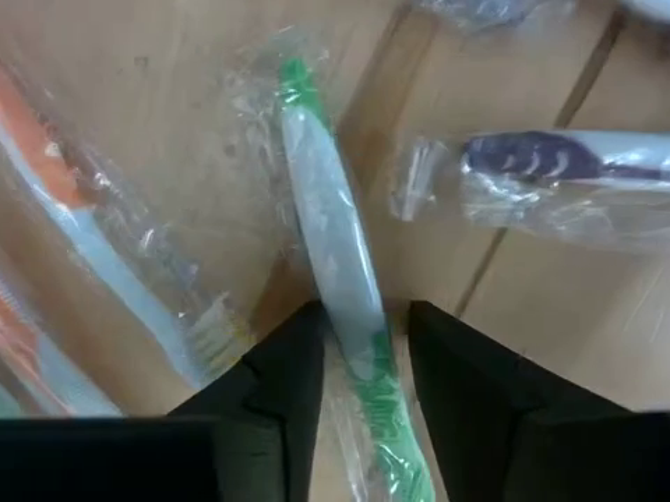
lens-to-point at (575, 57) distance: 9.6 centimeters
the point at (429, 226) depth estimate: 10.3 centimeters
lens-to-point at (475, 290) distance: 10.6 centimeters
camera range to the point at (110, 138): 9.8 centimeters
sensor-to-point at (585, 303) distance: 10.7 centimeters
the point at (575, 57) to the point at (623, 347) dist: 6.8 centimeters
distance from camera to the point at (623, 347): 10.9 centimeters
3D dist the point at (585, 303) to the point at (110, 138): 11.4 centimeters
